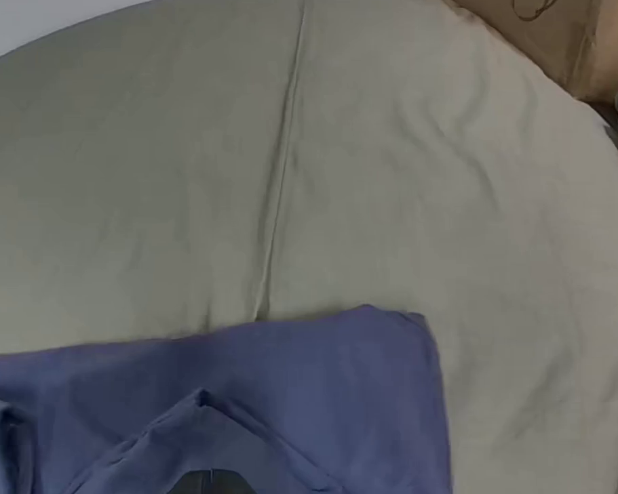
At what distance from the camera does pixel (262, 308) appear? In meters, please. It's roughly 0.231 m from the lens.
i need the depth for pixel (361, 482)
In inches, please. Approximately 6.6 in.
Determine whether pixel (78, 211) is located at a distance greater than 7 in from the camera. Yes
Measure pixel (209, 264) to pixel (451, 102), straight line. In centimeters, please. ~30.7 cm
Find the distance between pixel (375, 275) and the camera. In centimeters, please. Around 24.8 cm.
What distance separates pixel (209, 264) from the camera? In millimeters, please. Around 253 mm.
